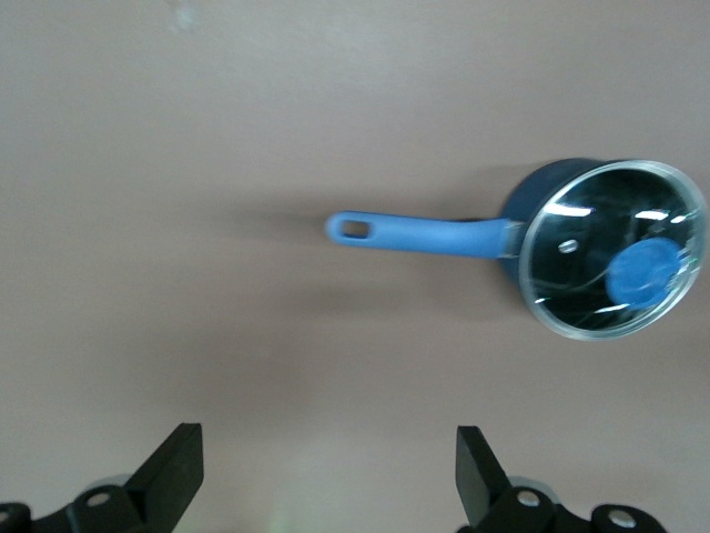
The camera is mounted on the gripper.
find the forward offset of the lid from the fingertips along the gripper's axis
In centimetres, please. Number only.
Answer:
18.5
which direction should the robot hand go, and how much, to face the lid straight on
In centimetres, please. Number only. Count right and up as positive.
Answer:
+24.1, +5.0
